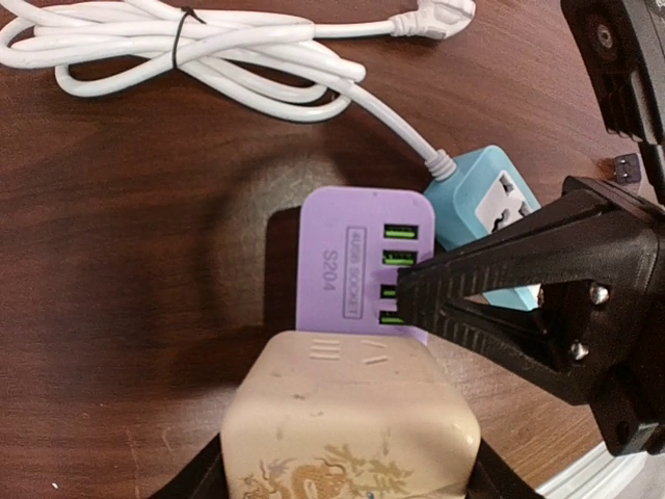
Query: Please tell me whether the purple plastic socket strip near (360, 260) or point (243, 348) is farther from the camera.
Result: Point (243, 348) is farther.
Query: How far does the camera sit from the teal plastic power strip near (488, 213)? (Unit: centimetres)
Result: Somewhere near 15.7 cm.
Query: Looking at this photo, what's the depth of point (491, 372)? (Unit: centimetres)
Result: It's roughly 20.0 cm from the lens.
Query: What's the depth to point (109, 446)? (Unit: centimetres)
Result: About 12.6 cm from the camera.
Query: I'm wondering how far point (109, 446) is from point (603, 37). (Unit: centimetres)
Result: About 24.9 cm, straight-line.
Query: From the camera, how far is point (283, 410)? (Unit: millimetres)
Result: It's about 65 mm away.
